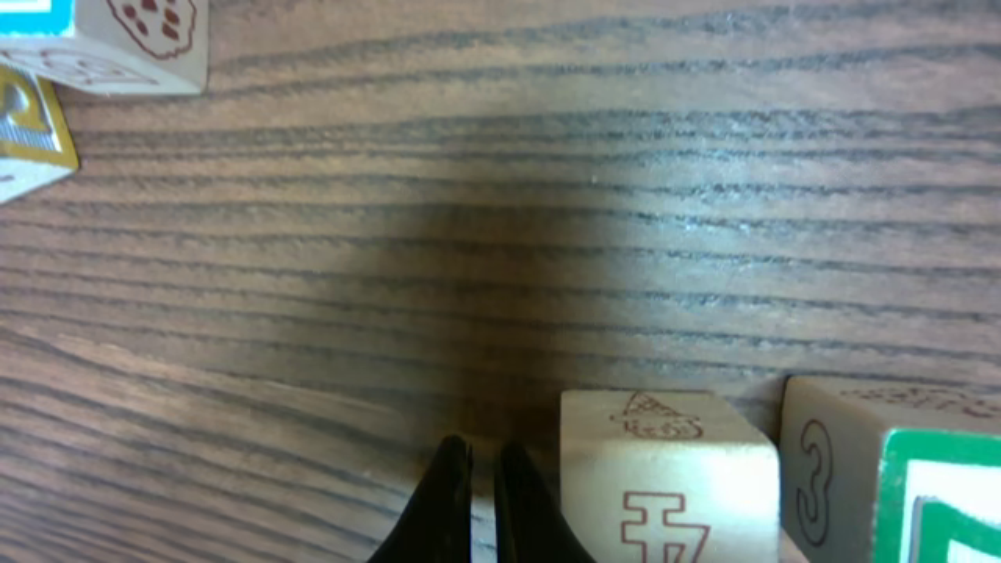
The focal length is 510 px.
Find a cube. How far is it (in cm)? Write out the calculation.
Position in the image: (668, 463)
Edge pixels: (560, 476), (778, 476)
Size in the image = 778 - 560 = 218 px
Real size ~ 3.2 cm
Depth = focal length * real size / size in the image = 510 * 3.2 / 218 = 7.5 cm
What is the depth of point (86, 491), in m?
0.118
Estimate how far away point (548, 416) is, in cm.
10.4
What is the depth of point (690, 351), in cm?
10.0
